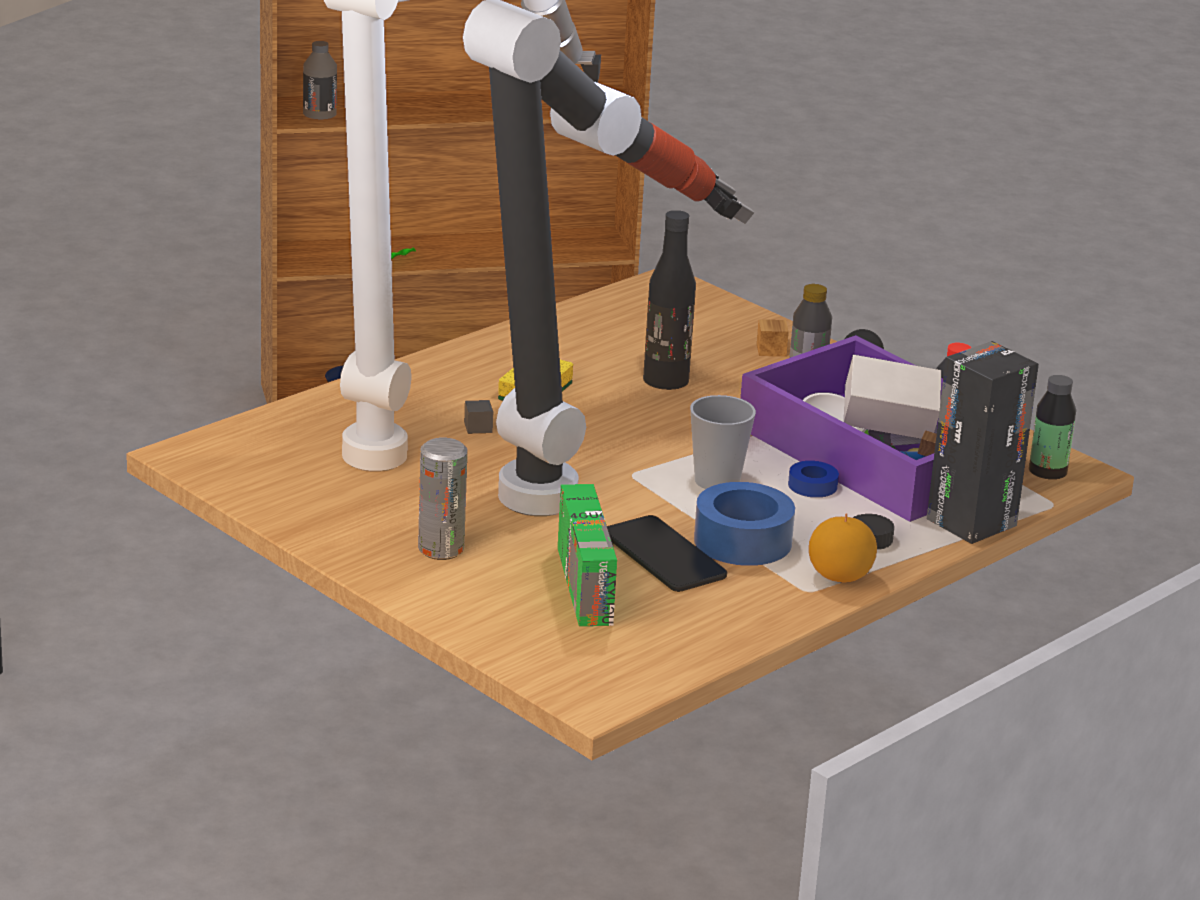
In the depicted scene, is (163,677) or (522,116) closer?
(522,116)

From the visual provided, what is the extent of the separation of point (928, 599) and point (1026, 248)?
1.63m

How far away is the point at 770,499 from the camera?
3350 millimetres

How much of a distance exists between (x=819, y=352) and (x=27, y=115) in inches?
142.99

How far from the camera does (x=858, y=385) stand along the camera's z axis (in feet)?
11.43

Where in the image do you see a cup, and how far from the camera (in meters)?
(720,438), 3.412 meters

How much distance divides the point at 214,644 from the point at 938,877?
207.3 cm

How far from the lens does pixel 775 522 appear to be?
3.29 metres

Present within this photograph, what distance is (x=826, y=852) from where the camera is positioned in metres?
2.75

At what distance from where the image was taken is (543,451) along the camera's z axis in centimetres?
333.1

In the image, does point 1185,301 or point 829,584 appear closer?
point 829,584

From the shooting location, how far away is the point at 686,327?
3.67 meters

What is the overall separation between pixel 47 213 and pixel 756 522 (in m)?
3.37

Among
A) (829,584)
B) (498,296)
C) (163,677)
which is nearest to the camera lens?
(829,584)

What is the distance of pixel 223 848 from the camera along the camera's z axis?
4.24 metres

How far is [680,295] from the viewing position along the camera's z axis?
363.8cm

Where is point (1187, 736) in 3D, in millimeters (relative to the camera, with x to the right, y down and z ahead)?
(654, 319, 3197)

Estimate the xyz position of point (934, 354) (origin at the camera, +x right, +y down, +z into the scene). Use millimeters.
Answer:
(686, -196, 5890)
